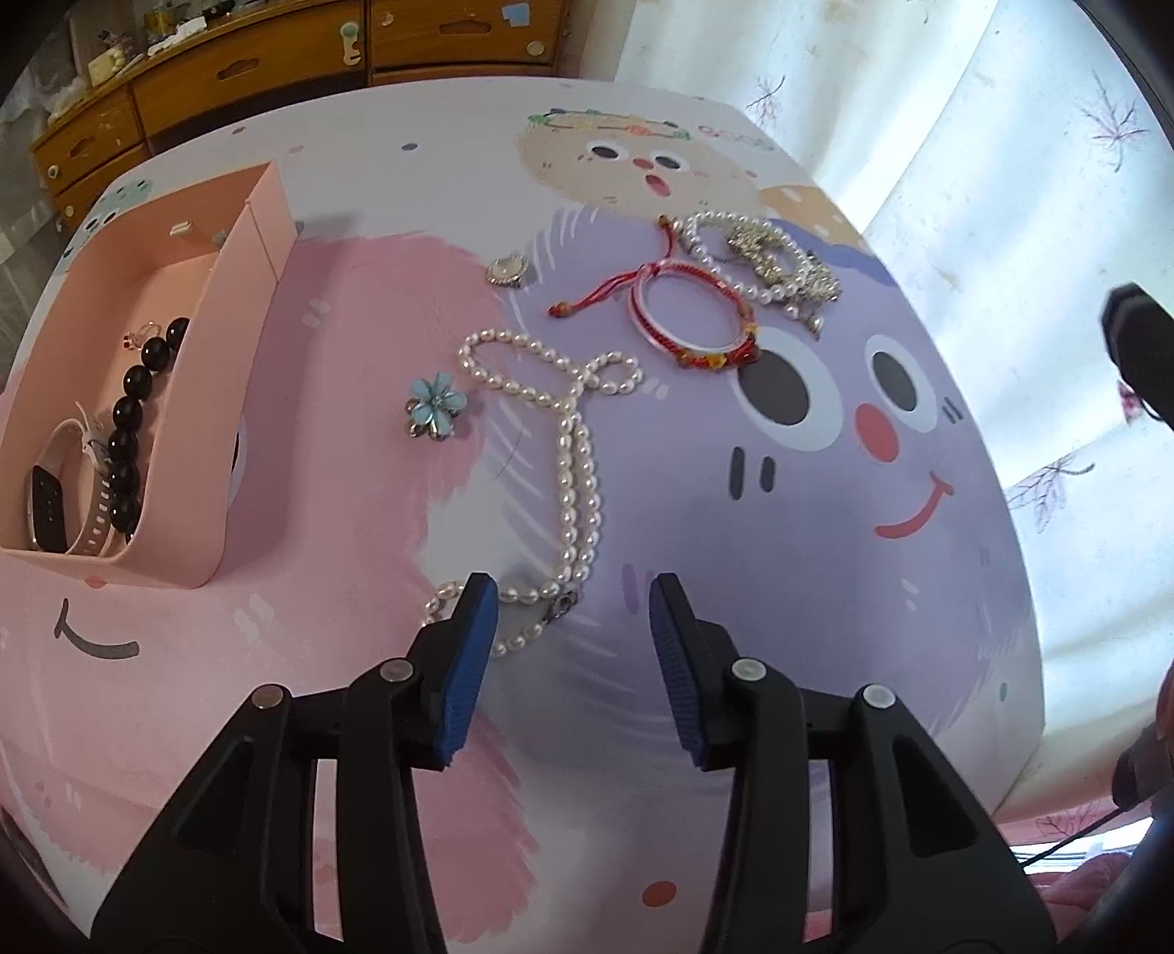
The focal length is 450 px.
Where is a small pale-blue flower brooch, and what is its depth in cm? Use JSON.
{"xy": [434, 408], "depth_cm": 14.4}
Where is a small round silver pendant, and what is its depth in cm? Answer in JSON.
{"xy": [505, 271], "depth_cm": 18.3}
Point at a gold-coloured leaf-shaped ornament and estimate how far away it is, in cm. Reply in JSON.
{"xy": [785, 266], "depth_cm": 22.1}
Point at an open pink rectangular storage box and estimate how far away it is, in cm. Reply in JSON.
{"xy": [229, 411], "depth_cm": 12.9}
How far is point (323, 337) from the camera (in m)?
0.158
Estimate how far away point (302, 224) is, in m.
0.183
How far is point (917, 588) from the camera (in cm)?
16.2
